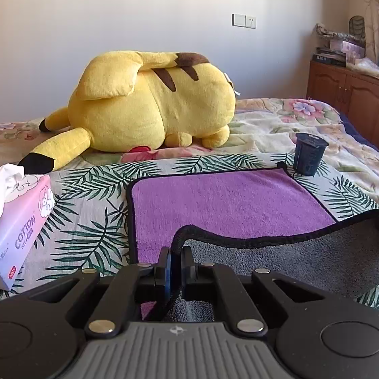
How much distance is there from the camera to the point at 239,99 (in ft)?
5.298

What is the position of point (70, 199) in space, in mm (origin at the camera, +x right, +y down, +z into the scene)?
(-170, 15, 331)

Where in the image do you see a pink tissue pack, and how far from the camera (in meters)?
(3,224), 0.203 meters

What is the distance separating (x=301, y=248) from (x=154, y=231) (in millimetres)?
163

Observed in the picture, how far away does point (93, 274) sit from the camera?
87 millimetres

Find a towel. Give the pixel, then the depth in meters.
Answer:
(226,200), 0.352 meters

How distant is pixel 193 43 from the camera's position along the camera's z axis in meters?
1.353

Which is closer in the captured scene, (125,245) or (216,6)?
(125,245)

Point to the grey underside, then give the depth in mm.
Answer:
[310,264], 207 mm

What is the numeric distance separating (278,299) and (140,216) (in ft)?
0.840

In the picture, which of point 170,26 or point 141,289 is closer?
point 141,289

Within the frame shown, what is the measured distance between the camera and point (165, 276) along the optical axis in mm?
98

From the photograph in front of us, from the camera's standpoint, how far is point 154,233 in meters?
0.285

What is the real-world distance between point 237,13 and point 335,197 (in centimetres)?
145.2

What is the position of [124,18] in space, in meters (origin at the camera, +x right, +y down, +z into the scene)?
(-0.362, -0.993, 1.168)

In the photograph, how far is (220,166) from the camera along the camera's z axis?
17.68 inches

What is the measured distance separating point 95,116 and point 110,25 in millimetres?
1109

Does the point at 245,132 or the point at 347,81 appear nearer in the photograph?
the point at 245,132

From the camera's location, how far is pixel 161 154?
519 mm

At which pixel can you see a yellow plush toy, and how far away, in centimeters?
[149, 102], 49.8 centimeters

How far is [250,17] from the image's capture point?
132.2 cm
